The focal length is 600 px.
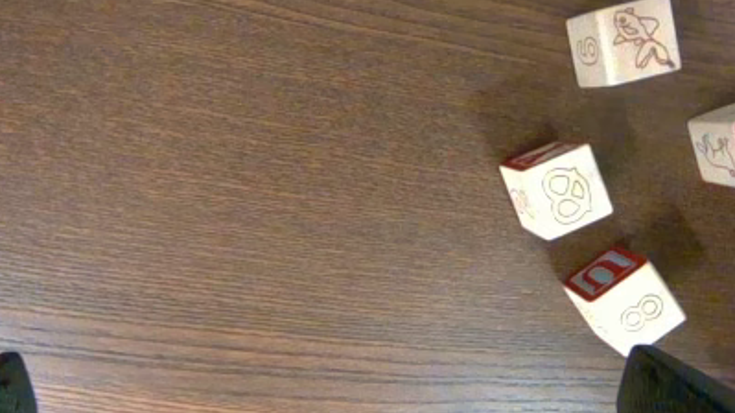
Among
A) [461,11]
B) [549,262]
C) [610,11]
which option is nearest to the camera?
[610,11]

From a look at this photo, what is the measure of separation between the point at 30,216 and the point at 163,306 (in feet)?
0.23

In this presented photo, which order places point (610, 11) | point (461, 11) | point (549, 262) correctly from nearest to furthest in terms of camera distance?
point (610, 11) → point (461, 11) → point (549, 262)

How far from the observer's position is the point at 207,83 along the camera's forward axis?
0.25 metres

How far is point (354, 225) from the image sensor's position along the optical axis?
26.8 centimetres

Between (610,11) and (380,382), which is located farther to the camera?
(380,382)

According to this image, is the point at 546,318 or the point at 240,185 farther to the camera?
the point at 546,318

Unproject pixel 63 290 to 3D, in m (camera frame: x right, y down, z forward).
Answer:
(-0.135, 0.037, 0.260)

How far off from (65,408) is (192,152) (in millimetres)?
132

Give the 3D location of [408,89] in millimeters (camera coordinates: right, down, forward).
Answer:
(17, -51, 261)

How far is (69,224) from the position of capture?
0.26 meters

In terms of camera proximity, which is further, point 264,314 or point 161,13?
point 264,314

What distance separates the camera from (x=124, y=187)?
0.838 feet

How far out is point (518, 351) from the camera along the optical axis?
286 mm

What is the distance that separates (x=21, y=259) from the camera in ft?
0.84

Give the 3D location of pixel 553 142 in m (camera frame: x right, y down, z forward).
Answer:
(0.082, -0.029, 0.270)

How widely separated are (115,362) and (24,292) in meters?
0.05

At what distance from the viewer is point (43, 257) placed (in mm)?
257

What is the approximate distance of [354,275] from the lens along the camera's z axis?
272 millimetres

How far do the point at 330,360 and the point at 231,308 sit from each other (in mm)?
51

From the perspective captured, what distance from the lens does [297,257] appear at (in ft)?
0.88

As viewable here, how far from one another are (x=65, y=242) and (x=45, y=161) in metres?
0.04

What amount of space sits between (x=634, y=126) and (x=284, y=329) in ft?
0.60
